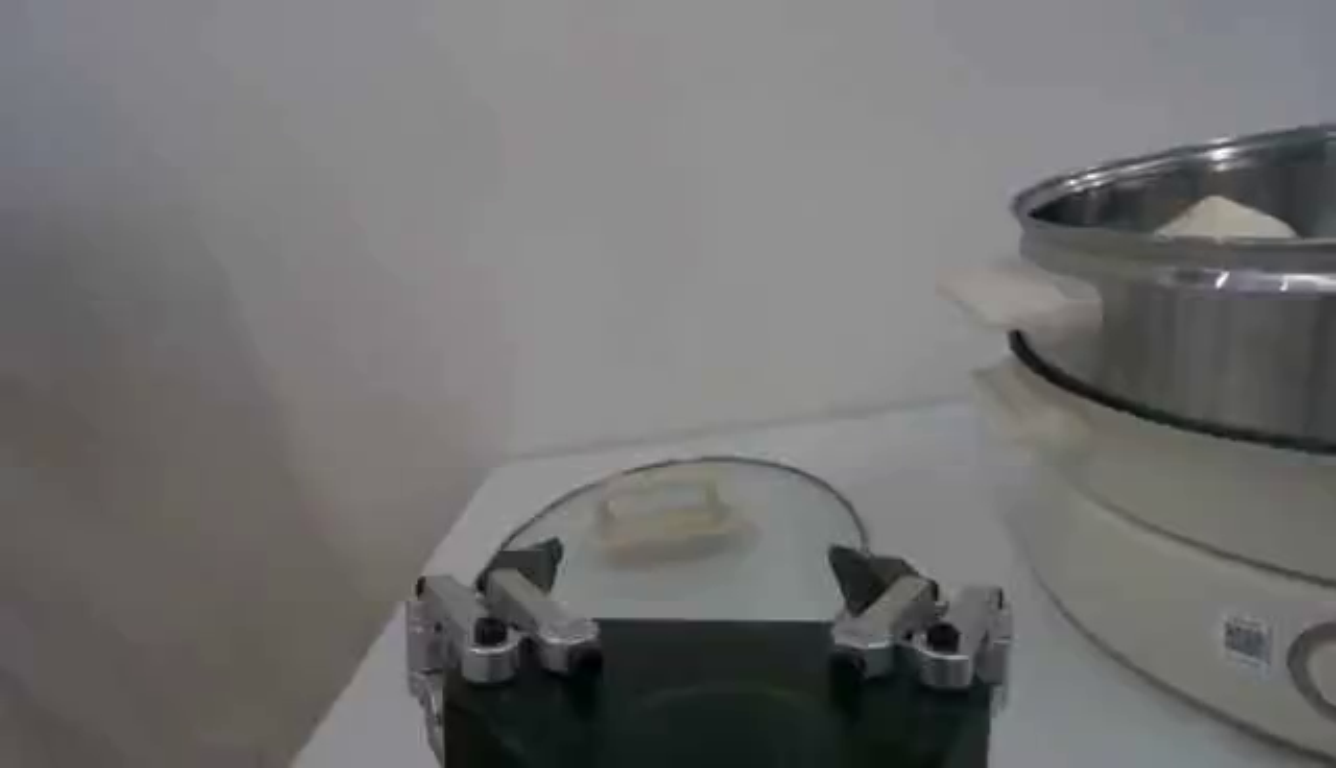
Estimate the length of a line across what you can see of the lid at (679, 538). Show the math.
Actual size ≈ 28.8 cm
Edge pixels: (510, 538), (865, 538)
Size in pixels = 865 − 510 = 355 px
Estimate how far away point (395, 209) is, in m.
0.638
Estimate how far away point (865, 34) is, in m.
0.541
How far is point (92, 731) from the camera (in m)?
0.972
